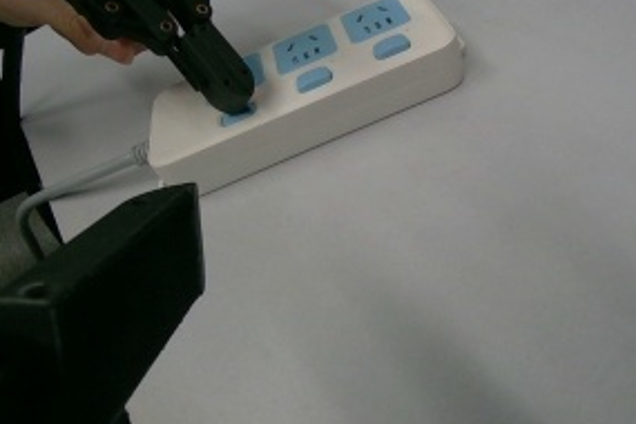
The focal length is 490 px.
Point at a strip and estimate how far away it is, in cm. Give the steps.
Position in the image: (355, 81)
Edge pixels: (145, 157), (451, 28)
Apparent span = √((451 - 145)² + (157 - 28)²) = 332 px
Real span ≈ 16.6 cm
Depth = focal length · real span / apparent span = 490 · 16.6 / 332 = 24.5 cm
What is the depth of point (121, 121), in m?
0.335
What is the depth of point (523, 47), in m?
0.261
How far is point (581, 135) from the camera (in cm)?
21.1
